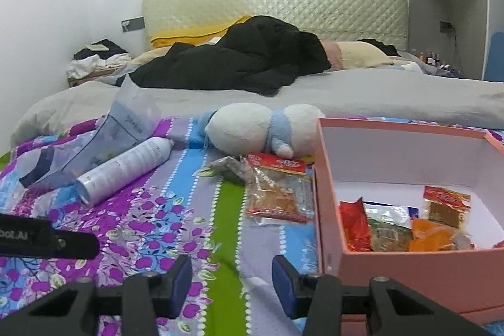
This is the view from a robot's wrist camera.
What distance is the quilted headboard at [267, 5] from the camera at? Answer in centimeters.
167.8 centimeters

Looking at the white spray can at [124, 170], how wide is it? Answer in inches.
2.3 inches

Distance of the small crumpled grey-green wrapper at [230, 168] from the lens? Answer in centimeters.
51.4 centimeters

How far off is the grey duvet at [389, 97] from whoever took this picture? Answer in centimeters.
71.0 centimeters

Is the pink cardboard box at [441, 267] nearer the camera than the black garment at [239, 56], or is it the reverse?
The pink cardboard box

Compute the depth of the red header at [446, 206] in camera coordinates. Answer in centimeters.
40.7 centimeters

